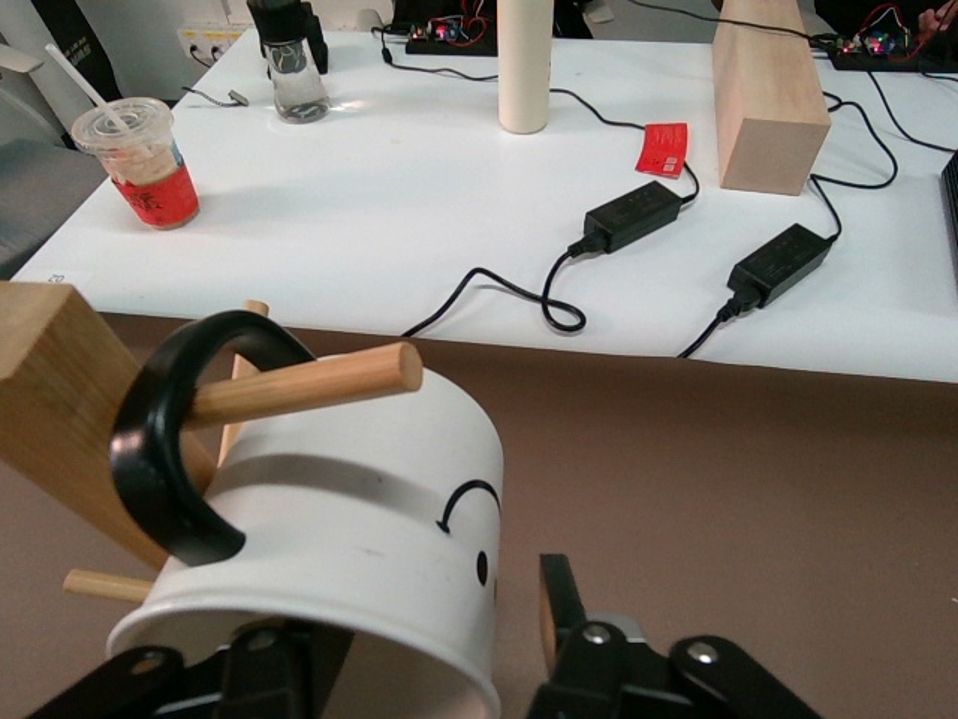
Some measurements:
If the photo were mistakenly rotated 180 degrees and then flipped top-to-bottom, which side of centre would the wooden block at (764, 90) be on, right or left?
A: right B: left
B

Suppose the wooden block at (764, 90) stays put and the drink cup gets nudged away from it. Seen from the camera, does the drink cup slide left or right?
A: left B: right
A

If you kept only the pixel columns with index above width / 2, would the drink cup still be visible?
A: yes B: no
B

